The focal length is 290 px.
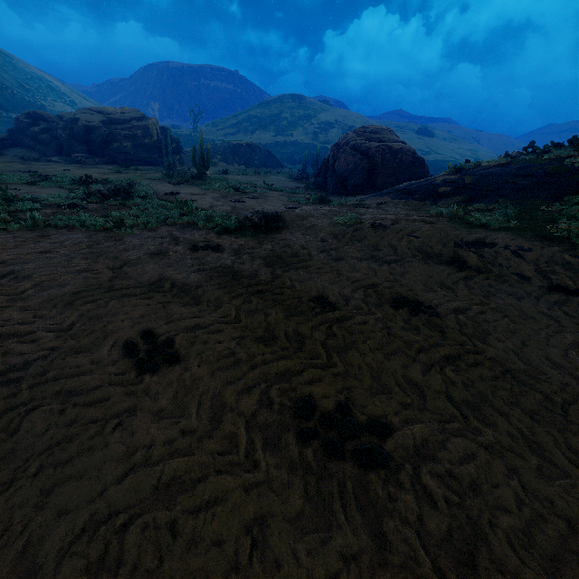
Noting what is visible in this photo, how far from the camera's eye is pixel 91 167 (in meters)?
20.9

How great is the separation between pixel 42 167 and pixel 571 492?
25.1 meters

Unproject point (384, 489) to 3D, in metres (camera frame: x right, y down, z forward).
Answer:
(0.67, 1.42, 2.05)

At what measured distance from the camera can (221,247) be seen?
673 centimetres

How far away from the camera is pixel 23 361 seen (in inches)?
114

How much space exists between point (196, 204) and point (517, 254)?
34.1ft

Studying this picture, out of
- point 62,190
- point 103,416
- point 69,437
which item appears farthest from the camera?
point 62,190

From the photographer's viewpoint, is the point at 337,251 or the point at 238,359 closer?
the point at 238,359

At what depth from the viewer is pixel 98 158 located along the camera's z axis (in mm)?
24438

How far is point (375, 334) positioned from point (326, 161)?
2121cm

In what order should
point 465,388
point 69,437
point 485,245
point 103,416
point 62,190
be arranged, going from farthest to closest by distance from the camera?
point 62,190 > point 485,245 > point 465,388 > point 103,416 > point 69,437

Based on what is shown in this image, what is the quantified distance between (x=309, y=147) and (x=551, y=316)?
220 ft

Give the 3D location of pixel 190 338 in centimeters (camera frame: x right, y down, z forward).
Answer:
(-118, 59, 346)

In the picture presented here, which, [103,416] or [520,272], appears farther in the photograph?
[520,272]

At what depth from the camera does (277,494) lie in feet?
6.48

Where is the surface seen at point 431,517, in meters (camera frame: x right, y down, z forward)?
(0.94, 1.51, 1.92)

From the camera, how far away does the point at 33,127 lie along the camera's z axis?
25969mm

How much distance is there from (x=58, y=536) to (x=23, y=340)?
2.37 metres

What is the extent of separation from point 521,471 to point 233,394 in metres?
2.42

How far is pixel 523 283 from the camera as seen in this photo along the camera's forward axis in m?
5.38

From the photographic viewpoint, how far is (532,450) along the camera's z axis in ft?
8.03

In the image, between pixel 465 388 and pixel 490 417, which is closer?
pixel 490 417

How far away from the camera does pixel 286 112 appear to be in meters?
74.4
